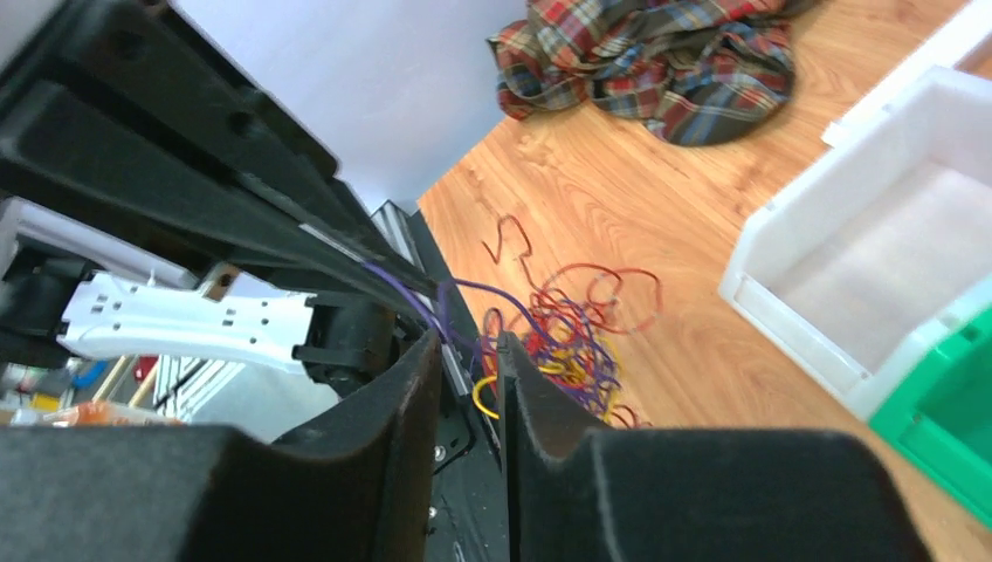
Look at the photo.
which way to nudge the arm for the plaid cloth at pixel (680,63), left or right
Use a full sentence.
With respect to the fingers, the plaid cloth at pixel (680,63) is located on the right.
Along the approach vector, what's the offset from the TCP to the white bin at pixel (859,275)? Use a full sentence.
The fingertips would come level with the white bin at pixel (859,275) after a forward move of 14.3 cm.
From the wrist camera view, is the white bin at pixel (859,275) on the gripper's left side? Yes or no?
no
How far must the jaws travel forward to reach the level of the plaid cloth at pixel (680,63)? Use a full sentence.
Projected onto the approach axis, the distance from the fingertips to the plaid cloth at pixel (680,63) comes to 38.5 cm.
